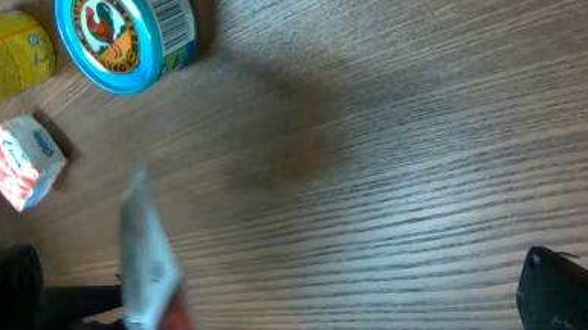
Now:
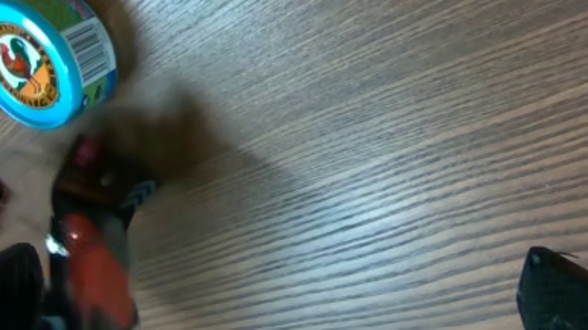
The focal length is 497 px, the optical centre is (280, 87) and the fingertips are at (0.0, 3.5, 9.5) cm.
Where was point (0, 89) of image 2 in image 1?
[82, 51]
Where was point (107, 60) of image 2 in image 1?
[187, 30]
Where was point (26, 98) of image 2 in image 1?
[106, 62]
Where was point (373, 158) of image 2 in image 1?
[453, 152]
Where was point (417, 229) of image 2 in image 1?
[491, 230]
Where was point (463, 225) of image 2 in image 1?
[543, 230]
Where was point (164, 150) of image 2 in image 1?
[232, 125]
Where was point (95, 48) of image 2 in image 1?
[177, 17]
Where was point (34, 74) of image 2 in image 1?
[116, 39]
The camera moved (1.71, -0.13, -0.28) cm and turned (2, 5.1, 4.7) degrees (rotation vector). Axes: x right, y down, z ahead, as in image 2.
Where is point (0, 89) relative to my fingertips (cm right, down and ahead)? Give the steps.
In image 1: (82, 51)
Lens distortion: small, but the point shifts too little to triangulate reliably
Estimated depth ≈ 26.7 cm
Right of the camera ≈ -15.2 cm
Down from the camera ≈ 0.1 cm
Offset = (right, down, depth) − fingertips = (-15.2, 0.1, 26.7) − (0.0, 3.5, 9.5) = (-15.2, -3.4, 17.2) cm
Between the fingers? no
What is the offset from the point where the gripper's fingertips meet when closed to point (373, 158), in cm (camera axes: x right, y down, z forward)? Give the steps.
In image 1: (453, 152)
Lens distortion: small
Corrected for the turn = (453, 152) rotated by (-2, -5.1, -4.7) degrees = (411, 155)
Parallax in x = 411 − 373 = 38 px
Pixels from centre = 411 − 280 = 131 px
Depth = (focal length × move right − pixels from centre × move ahead) / parallax = (497 × 1.71 − 131 × (-0.28)) / 38 = (849.87 − (-36.68)) / 38 = 886.55 / 38 = 23.3 cm
Right of the camera = (x − centre x) × depth / focal length = (373 − 280) × 23.3 / 497 = 4.4 cm
Down from the camera = (y − centre y) × depth / focal length = (158 − 87) × 23.3 / 497 = 3.3 cm
Offset = (right, down, depth) − fingertips = (4.4, 3.3, 23.3) − (0.0, 3.5, 9.5) = (4.4, -0.2, 13.8) cm
Between the fingers? no
